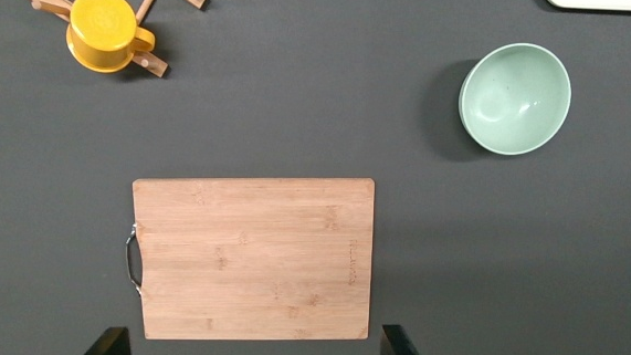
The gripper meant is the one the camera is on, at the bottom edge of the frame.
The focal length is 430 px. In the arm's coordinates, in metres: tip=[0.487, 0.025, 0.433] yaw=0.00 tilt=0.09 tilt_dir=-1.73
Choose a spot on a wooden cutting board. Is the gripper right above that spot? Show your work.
Wooden cutting board: pixel (250, 259)
Going straight down, the gripper lands at: (280, 182)
Error right in the picture ≈ -0.046 m
Error up in the picture ≈ -0.109 m
Picture right, in the arm's axes = (cos(yaw), sin(yaw)) = (cos(0.00), sin(0.00)) = (1.000, 0.000)
Picture up, in the arm's axes = (-sin(yaw), cos(yaw)) = (0.000, 1.000)
Move = error right × picture right + error up × picture up = -0.046 × (1.000, 0.000) + (-0.109) × (0.000, 1.000) = (-0.046, -0.109) m
Goal = tip + move = (0.487, 0.025) + (-0.046, -0.109) = (0.441, -0.084) m
Length of the move = √((-0.046)² + (-0.109)²) = 0.118 m
Lined up (within 0.02 m)? 0.118 ≥ 0.02, so no
